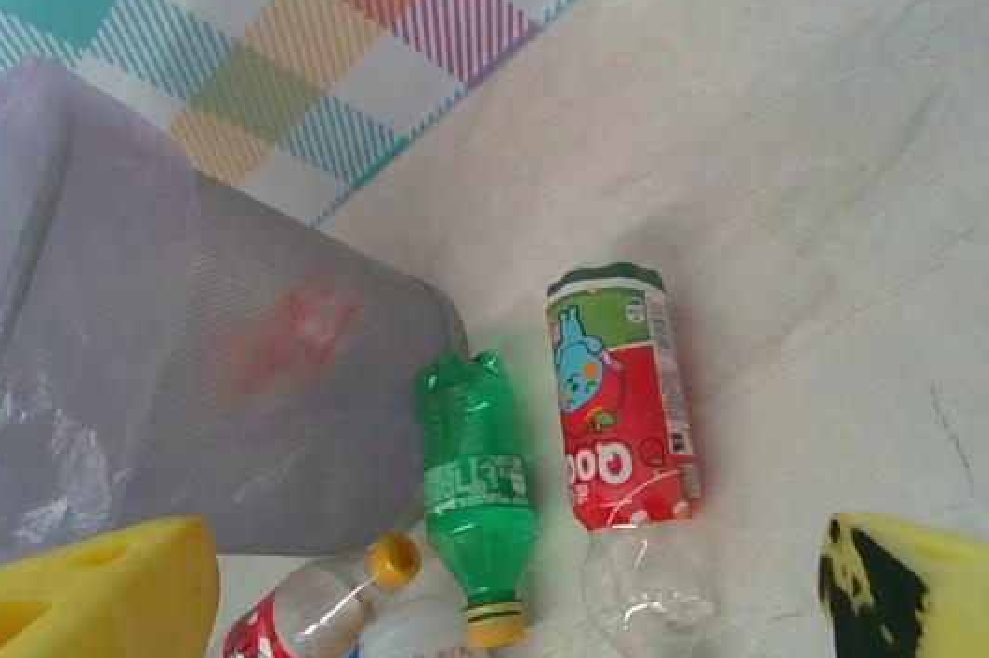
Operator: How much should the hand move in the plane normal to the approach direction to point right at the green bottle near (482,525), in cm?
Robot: Left: 1.4 cm / down: 21.6 cm
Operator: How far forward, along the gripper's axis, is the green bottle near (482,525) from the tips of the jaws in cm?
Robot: About 22.1 cm
